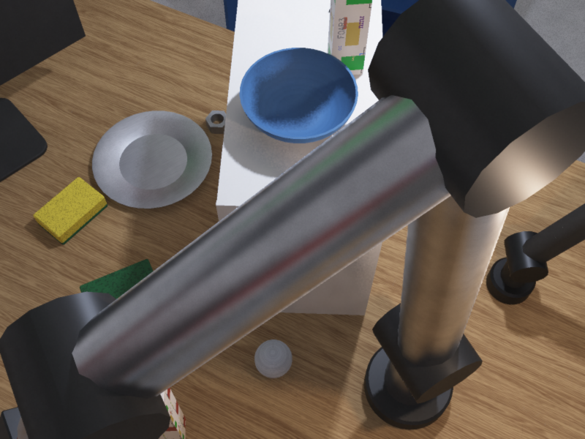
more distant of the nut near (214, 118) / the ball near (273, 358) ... the nut
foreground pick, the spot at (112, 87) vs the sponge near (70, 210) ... the sponge near (70, 210)
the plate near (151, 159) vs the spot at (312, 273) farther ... the plate near (151, 159)
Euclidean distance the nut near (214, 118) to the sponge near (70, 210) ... 0.3 m
